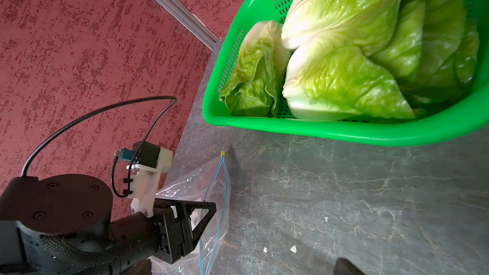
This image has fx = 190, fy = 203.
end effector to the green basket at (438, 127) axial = 5 centimeters
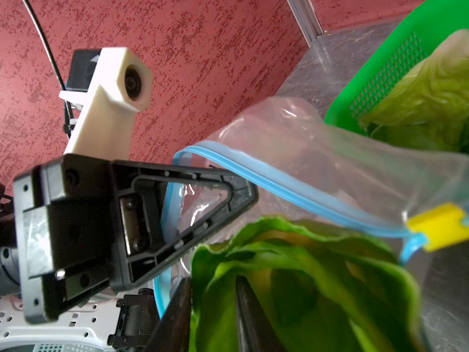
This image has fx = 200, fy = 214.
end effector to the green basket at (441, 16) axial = 28 centimeters
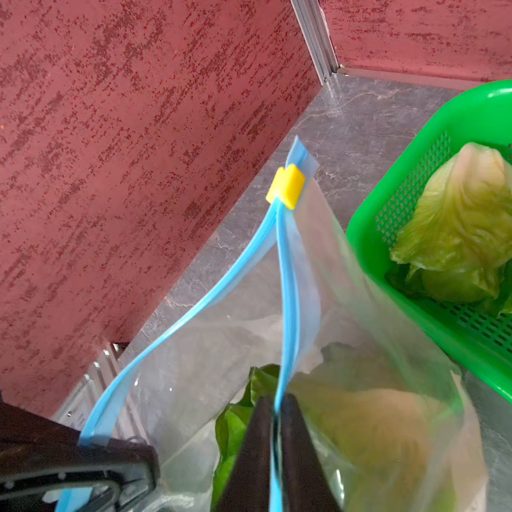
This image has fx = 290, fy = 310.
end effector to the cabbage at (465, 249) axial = 17 centimeters
